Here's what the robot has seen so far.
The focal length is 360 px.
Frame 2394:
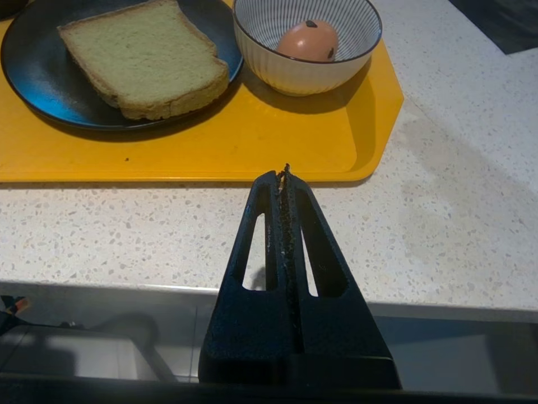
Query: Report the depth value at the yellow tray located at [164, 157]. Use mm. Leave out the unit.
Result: 277
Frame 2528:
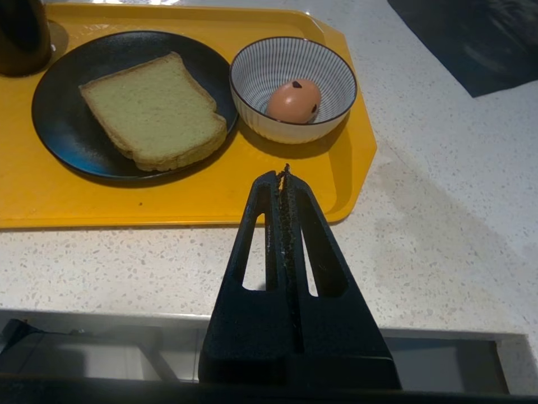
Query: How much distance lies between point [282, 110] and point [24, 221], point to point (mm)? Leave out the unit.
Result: 246
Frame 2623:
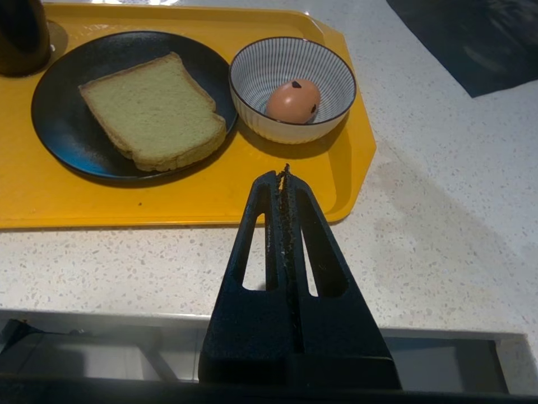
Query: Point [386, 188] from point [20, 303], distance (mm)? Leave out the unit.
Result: 339
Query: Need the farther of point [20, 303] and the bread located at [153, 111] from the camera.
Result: bread located at [153, 111]
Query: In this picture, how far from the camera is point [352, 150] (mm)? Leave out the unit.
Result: 348
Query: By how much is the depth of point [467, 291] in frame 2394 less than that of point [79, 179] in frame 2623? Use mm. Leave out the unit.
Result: 65
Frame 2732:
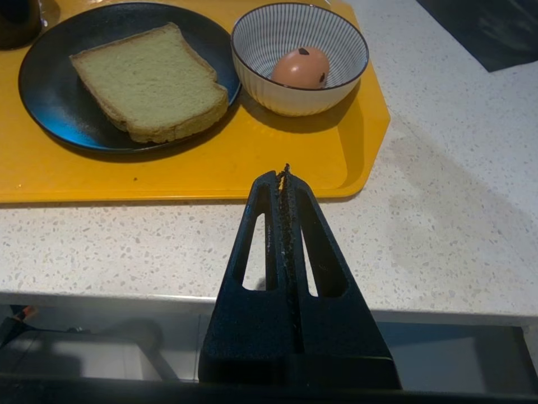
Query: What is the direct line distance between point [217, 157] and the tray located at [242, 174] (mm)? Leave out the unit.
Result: 28
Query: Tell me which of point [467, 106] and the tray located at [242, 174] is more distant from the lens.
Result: point [467, 106]
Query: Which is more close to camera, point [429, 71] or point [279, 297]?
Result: point [279, 297]
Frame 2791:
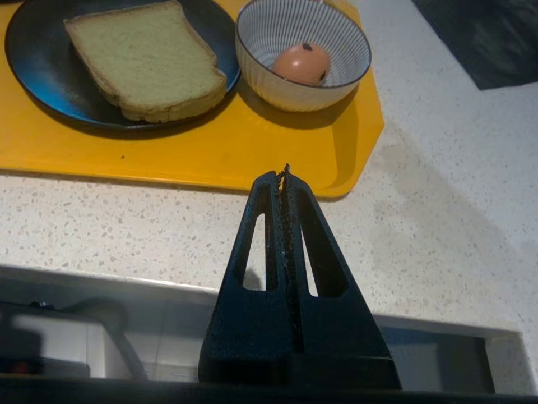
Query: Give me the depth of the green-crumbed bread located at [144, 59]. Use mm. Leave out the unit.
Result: 291
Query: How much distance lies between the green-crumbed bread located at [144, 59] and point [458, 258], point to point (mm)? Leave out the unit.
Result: 312
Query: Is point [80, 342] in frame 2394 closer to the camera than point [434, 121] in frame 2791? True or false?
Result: false
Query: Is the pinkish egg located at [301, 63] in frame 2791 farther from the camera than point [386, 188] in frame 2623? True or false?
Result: false
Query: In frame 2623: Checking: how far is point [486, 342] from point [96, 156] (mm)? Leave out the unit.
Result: 414
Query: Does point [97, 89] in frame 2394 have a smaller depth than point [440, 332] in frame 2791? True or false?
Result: true
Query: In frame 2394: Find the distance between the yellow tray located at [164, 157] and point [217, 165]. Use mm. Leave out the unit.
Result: 42
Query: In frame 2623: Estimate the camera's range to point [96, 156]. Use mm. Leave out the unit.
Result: 319
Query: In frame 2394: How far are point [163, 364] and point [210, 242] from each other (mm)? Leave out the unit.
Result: 826
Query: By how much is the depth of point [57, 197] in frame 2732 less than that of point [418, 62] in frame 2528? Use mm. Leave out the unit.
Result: 206
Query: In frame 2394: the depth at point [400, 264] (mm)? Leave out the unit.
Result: 260
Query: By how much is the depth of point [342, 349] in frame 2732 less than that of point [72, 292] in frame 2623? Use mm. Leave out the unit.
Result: 203
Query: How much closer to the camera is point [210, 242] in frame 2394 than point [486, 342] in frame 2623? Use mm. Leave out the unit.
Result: 117
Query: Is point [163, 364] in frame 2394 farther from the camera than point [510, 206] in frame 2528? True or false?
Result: true
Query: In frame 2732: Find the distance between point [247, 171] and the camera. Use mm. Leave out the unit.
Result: 314
